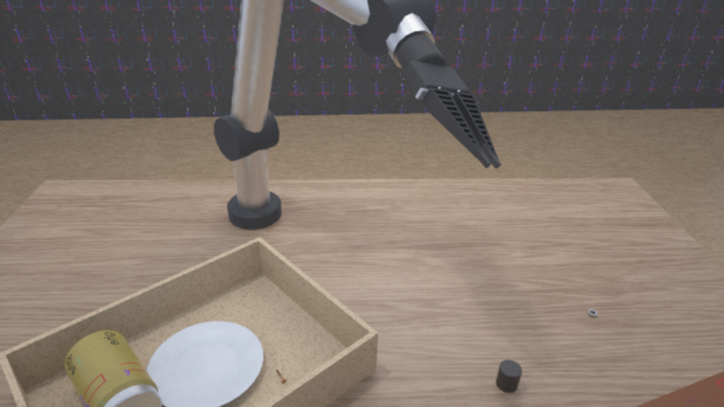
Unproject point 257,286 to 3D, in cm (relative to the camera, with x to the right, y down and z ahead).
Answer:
(-18.4, 14.5, 89.0)

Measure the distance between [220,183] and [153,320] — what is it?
0.459 m

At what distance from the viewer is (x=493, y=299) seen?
0.880 m

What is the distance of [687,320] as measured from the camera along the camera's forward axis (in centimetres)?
84.6

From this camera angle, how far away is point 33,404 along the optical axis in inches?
26.80

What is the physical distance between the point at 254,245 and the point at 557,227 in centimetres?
63.1

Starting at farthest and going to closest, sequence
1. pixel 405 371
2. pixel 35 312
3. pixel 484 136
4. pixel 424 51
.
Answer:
pixel 35 312, pixel 405 371, pixel 424 51, pixel 484 136

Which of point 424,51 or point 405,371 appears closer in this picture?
point 424,51

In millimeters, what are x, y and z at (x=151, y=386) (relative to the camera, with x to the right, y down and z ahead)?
(-266, 231, 640)

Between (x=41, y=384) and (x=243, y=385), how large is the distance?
284mm

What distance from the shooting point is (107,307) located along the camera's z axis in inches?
29.02

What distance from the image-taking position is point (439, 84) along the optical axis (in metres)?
0.659

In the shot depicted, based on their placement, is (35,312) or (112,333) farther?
(35,312)

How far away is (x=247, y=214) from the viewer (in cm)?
102.4

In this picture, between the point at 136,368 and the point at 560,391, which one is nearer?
the point at 136,368

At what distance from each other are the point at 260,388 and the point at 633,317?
0.616 meters

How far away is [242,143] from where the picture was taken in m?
0.931

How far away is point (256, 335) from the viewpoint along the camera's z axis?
2.602ft

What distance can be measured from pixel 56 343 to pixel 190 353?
0.177 m

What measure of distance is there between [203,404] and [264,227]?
42.8 cm

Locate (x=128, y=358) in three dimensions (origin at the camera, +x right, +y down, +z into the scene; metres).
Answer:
(-0.304, 0.202, 0.662)

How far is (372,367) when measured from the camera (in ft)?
2.423

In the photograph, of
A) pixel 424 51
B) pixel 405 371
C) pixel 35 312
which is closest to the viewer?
pixel 424 51
